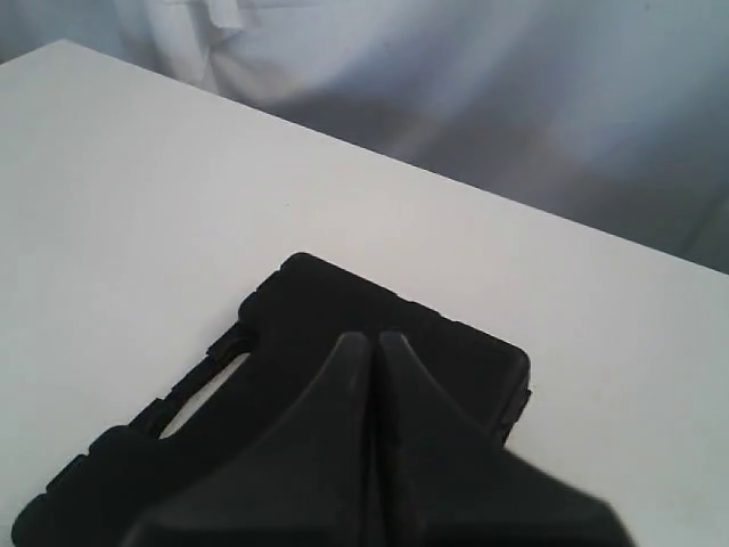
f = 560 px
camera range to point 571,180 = 0.737 meters.
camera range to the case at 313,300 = 0.429 meters.
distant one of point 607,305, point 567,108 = Point 567,108.
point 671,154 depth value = 0.651 meters.
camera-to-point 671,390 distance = 0.435 meters.
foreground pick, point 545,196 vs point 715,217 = Point 715,217.
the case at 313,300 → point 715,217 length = 0.514 meters.
